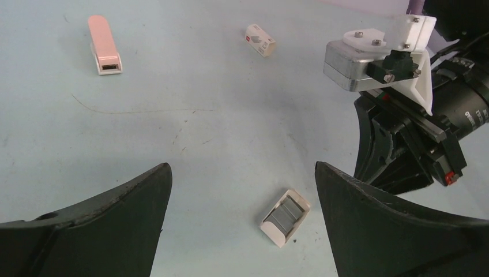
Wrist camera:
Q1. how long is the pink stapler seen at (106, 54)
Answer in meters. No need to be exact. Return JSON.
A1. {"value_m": 0.07}

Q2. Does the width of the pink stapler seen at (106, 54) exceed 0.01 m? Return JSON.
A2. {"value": true}

